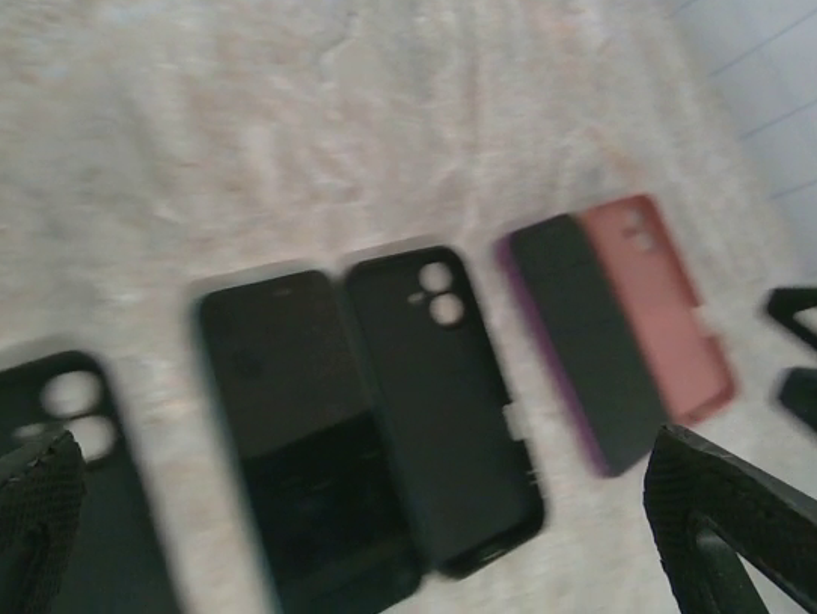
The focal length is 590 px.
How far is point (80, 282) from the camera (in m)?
0.236
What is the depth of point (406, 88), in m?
0.355
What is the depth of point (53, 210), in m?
0.241
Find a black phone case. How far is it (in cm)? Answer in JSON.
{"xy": [564, 291], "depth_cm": 34.2}
